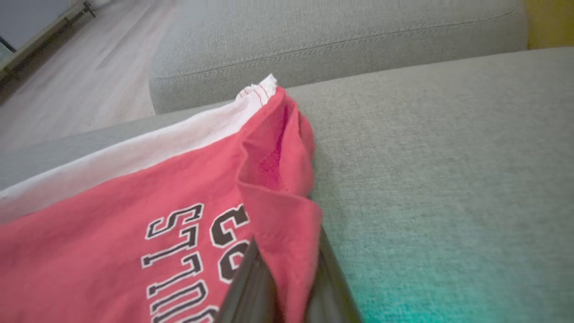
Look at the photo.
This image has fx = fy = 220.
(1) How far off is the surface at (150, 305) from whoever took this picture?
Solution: 8.3 cm.
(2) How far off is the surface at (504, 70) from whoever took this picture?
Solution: 14.7 cm.
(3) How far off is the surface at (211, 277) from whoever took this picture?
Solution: 8.5 cm.
